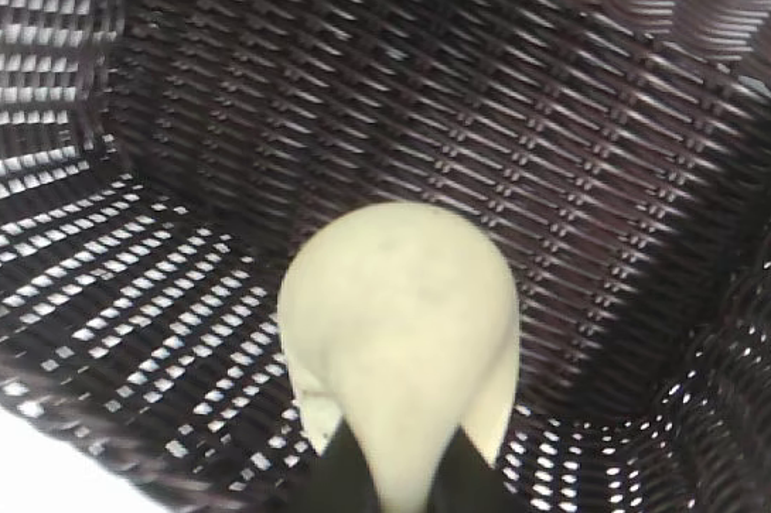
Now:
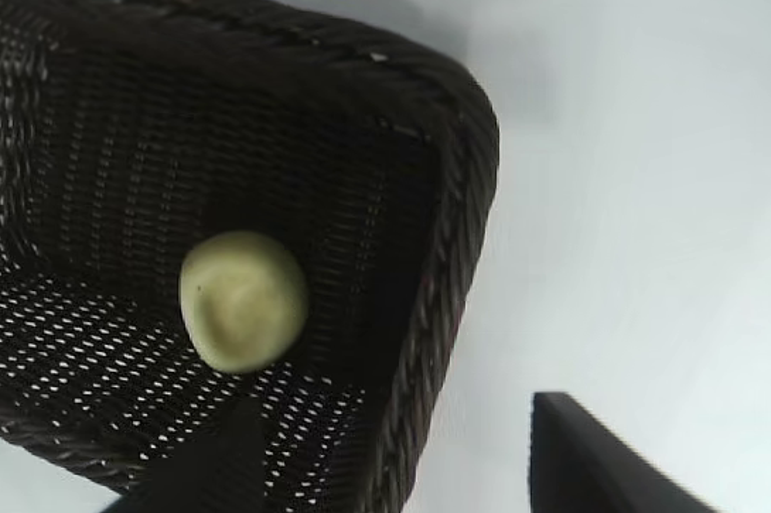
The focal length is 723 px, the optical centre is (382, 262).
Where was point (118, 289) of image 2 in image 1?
[230, 223]
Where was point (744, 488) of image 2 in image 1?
out of view
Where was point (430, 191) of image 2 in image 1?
[765, 187]
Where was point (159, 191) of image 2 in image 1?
[326, 101]
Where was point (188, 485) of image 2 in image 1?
on the gripper
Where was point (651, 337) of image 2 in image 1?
out of view
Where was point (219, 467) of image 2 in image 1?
on the gripper
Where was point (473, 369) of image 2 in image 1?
hidden
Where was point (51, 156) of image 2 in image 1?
[161, 12]
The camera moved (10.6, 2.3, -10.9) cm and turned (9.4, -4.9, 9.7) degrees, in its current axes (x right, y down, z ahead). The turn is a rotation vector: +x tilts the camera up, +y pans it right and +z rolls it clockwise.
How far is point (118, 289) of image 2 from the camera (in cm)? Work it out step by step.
Same point in image 1: (230, 223)
Lens distortion: small
Without the rotation = (230, 223) rotated by (-9.4, 4.9, -9.7) degrees = (298, 362)
Disparity in x = 298 - 118 = 180 px
Pixels from centre = 298 - 382 = -84 px
Depth = (focal length * move right - pixels from centre * move ahead) / disparity = (723 * 10.6 - (-84) * (-10.9)) / 180 = (7663.8 - 915.6) / 180 = 6748.2 / 180 = 37.5 cm
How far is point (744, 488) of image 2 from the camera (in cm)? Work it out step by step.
Same point in image 1: out of view, so can't triangulate
Estimated depth ≈ 29.1 cm
